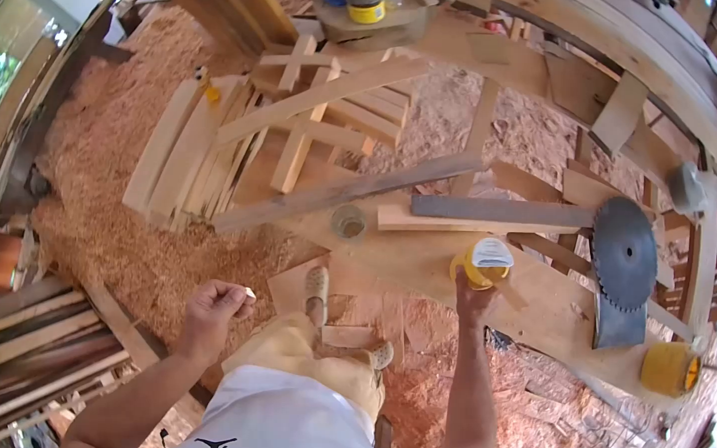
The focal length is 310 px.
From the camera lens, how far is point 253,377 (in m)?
0.547

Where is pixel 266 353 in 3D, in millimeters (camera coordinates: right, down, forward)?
(-203, 291, 629)

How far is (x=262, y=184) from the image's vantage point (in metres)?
0.785

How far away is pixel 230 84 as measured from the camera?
1252 mm

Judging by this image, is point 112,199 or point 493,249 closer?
point 493,249

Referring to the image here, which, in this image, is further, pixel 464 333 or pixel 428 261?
pixel 428 261

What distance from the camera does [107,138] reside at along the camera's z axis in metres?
1.624

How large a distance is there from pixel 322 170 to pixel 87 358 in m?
1.919

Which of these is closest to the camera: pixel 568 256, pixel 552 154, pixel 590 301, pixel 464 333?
pixel 464 333

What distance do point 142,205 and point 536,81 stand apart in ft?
5.464

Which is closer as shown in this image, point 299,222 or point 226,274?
point 299,222

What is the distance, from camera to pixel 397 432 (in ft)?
3.410

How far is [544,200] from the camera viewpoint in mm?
715

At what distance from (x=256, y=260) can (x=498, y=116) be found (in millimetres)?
1580

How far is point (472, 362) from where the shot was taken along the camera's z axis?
0.496 meters

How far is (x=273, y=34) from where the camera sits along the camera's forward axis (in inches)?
30.76

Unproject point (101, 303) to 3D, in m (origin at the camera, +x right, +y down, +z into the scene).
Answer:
(-1.655, 0.502, 1.437)

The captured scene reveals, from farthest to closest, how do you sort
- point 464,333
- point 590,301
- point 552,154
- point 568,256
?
point 552,154 > point 568,256 > point 590,301 > point 464,333

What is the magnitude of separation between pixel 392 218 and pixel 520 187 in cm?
36.6

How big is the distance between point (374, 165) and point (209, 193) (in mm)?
853

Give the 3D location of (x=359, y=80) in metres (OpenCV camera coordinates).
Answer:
(0.012, -0.366, 0.727)

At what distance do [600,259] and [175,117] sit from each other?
5.689 ft

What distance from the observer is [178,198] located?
1167mm
